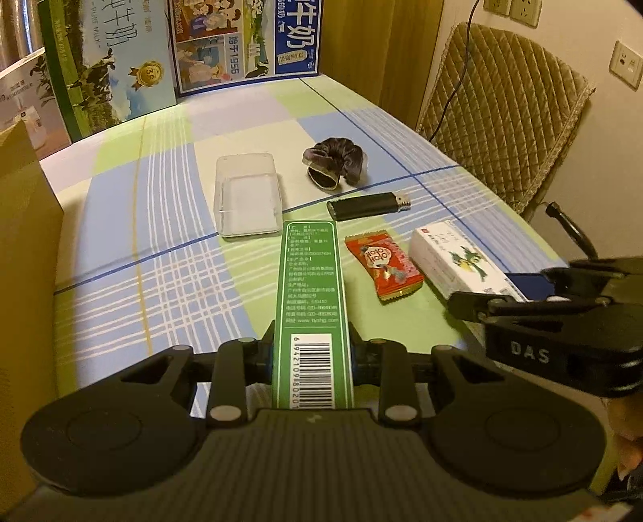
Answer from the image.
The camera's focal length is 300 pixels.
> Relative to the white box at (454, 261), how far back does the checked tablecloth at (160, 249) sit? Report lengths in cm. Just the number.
5
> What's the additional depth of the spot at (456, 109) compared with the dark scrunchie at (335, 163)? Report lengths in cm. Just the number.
42
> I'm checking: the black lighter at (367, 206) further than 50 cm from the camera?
Nope
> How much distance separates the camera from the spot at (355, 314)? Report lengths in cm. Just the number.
21
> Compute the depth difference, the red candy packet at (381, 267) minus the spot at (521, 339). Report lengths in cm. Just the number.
12
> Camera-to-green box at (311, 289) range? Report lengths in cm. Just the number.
13
